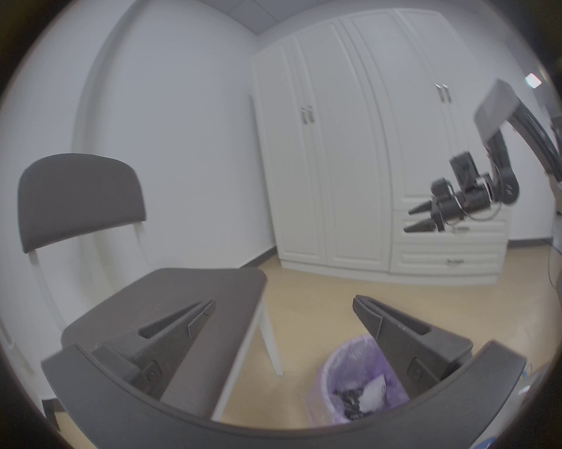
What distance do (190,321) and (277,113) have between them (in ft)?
3.753

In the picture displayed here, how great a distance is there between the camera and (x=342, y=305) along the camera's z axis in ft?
2.320

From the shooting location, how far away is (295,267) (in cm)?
115.3

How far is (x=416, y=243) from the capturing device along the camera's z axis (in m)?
0.644

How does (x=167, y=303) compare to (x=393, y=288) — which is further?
(x=393, y=288)

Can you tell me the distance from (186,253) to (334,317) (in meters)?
0.873

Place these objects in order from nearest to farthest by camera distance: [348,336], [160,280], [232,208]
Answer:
[160,280], [348,336], [232,208]

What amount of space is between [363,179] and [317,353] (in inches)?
33.29

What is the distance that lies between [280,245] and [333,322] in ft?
2.222

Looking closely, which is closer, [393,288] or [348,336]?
[348,336]

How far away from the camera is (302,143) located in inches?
33.82

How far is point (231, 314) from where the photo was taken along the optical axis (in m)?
0.202

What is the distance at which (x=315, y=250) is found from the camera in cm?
100.7

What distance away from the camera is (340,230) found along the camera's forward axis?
881mm

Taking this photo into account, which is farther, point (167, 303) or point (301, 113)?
point (301, 113)

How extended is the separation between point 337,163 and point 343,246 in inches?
19.56

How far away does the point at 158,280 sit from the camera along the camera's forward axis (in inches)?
12.47

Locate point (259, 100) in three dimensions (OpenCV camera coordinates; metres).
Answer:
(-0.153, -0.907, 0.917)

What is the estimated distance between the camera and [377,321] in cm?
6.2

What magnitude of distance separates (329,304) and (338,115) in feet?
3.387

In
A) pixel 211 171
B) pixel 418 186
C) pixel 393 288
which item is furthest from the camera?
pixel 211 171

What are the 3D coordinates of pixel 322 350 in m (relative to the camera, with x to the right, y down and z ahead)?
(0.164, 0.495, 0.478)

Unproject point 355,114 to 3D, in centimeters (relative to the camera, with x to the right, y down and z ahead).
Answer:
(39.9, -58.6, 64.8)
